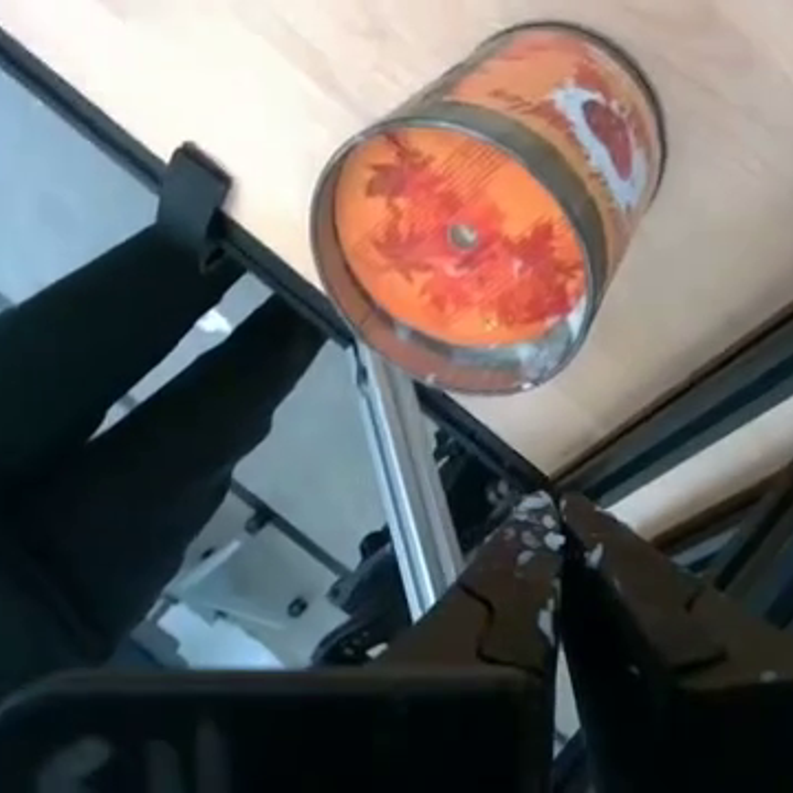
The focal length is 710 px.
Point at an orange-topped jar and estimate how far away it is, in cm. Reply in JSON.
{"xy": [485, 197], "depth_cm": 16.7}
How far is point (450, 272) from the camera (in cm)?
18.5
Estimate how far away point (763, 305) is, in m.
0.248
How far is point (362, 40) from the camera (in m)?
0.244
